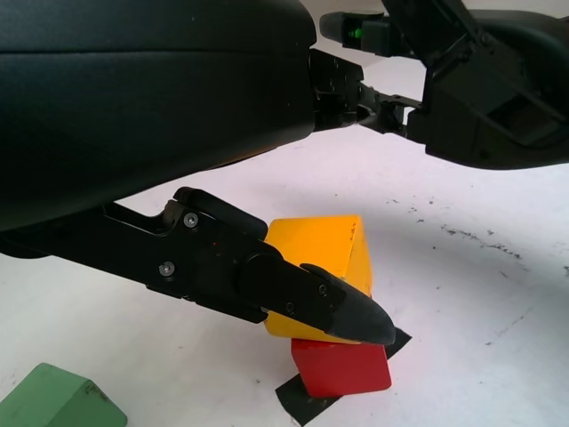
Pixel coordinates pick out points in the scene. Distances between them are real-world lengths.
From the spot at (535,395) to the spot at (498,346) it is 2.7 cm.
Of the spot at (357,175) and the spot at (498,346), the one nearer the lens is the spot at (498,346).
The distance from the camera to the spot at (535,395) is 16.9 cm.
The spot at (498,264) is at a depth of 23.5 cm.
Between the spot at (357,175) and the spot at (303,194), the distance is 5.8 cm.
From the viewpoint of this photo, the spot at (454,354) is 19.4 cm away.
